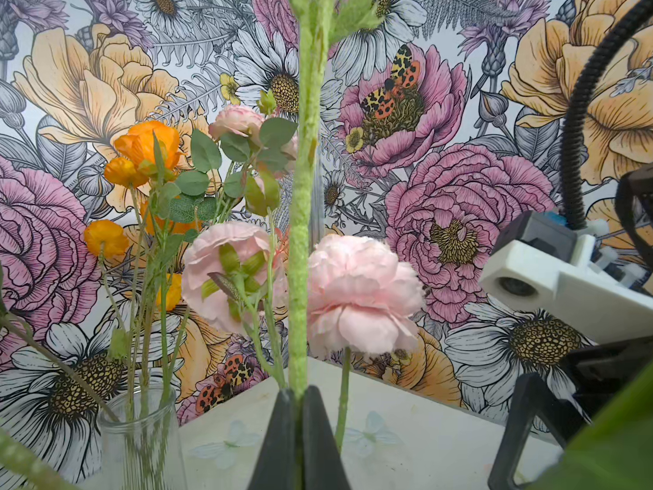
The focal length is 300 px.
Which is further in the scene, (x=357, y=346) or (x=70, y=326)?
(x=70, y=326)

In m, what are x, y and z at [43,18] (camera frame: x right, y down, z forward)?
(-0.437, -0.327, 0.413)

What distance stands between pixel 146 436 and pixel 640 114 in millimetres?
764

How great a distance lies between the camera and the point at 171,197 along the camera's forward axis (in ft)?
0.927

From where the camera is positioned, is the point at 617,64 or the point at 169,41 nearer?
the point at 617,64

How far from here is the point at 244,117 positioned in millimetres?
357

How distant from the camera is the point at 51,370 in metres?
0.429

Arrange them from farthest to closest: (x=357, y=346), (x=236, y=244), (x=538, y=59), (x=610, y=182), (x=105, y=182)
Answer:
(x=538, y=59)
(x=610, y=182)
(x=105, y=182)
(x=236, y=244)
(x=357, y=346)

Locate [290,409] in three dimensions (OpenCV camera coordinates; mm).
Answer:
(-10, 42, 83)

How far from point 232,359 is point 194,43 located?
0.657 metres

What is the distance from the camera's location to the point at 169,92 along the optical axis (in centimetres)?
56.5

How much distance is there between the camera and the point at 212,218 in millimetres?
365

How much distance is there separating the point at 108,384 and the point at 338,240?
1.791ft

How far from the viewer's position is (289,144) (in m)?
0.374

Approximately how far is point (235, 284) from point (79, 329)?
432mm

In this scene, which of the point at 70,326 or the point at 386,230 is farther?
the point at 386,230

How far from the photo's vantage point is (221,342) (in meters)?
0.663

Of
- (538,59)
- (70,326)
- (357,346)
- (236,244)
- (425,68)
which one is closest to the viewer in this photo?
(357,346)

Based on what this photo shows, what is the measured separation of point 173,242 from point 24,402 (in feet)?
1.172

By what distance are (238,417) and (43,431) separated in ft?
1.012

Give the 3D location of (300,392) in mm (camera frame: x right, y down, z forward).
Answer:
(-8, 41, 90)

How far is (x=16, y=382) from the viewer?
0.399 metres

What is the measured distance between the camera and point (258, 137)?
0.363m
